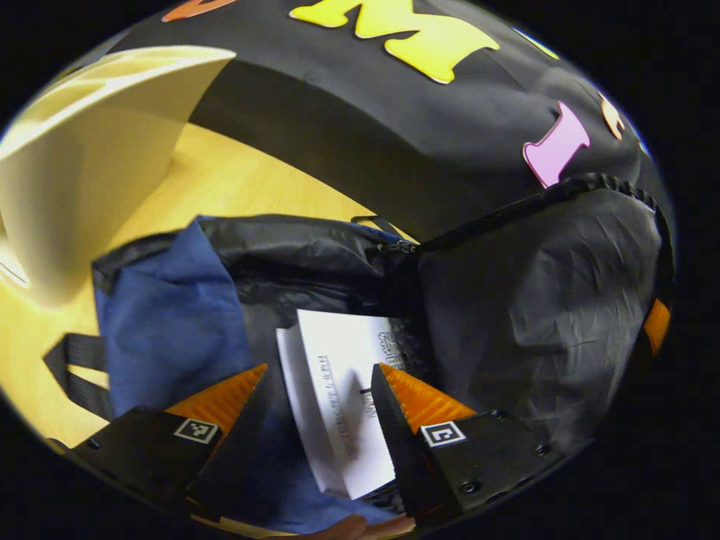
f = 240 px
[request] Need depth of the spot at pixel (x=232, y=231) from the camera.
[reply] Maybe 142 millimetres.
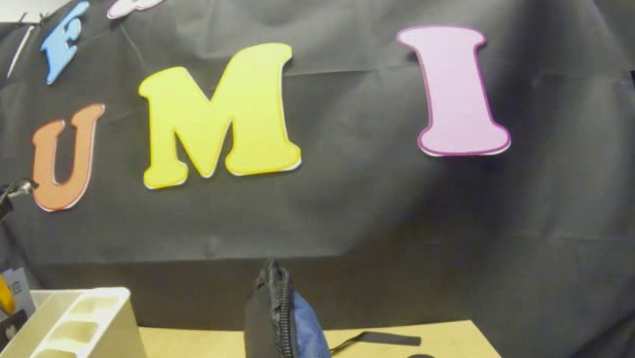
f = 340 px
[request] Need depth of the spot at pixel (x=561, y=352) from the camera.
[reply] Maybe 477 millimetres.
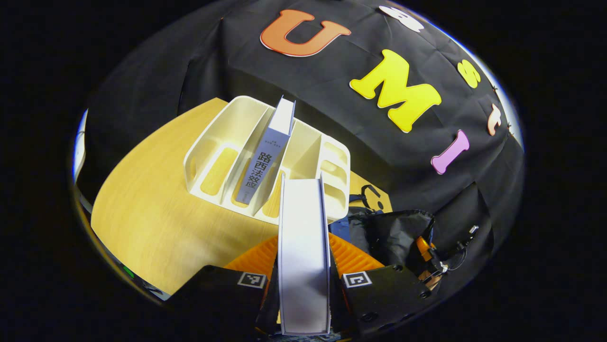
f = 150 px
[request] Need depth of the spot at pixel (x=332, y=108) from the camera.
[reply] Maybe 525 millimetres.
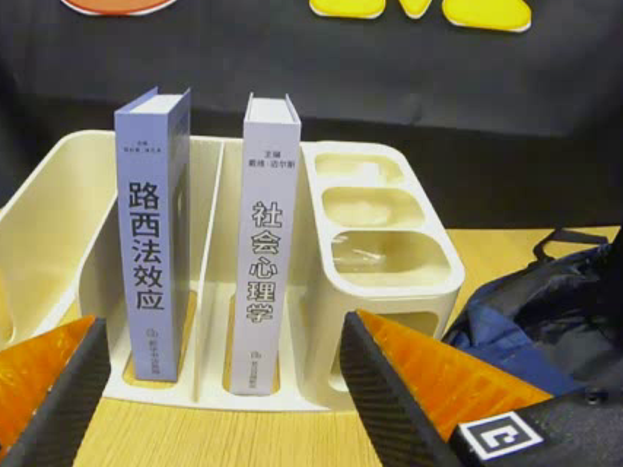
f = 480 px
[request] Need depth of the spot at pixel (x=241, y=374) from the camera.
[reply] Maybe 330 millimetres.
